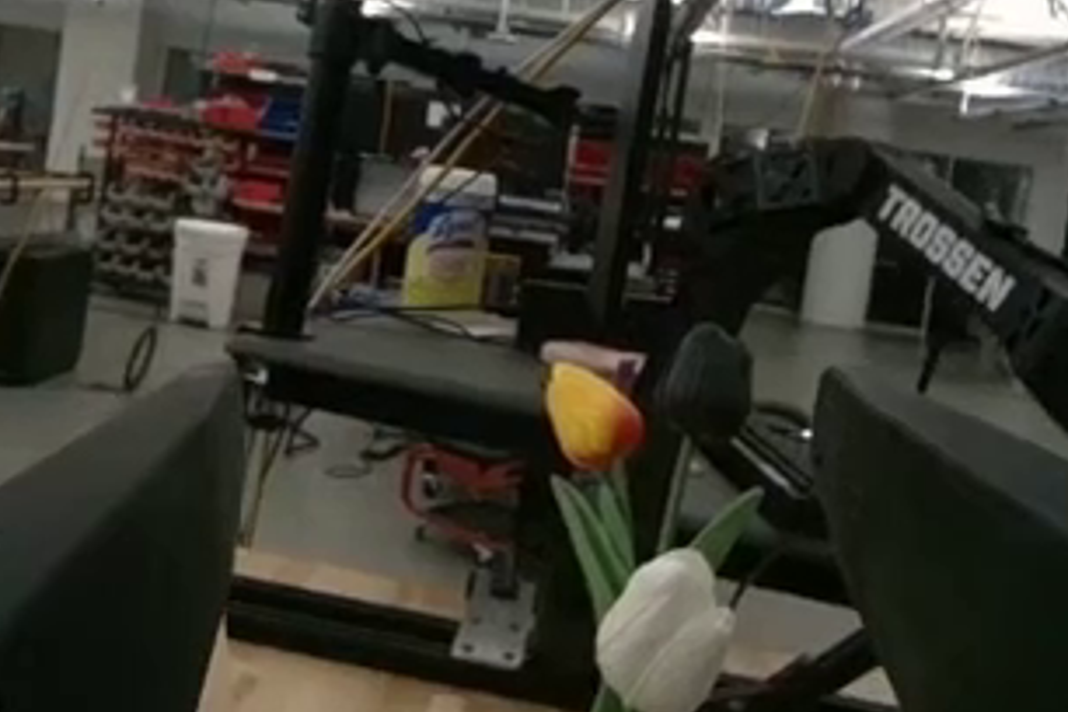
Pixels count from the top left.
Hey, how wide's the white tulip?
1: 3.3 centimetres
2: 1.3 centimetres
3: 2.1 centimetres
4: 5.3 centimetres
1
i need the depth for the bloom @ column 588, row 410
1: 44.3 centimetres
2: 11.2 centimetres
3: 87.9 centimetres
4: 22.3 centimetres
1
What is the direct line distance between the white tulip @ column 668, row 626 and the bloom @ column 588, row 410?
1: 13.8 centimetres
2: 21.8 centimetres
1
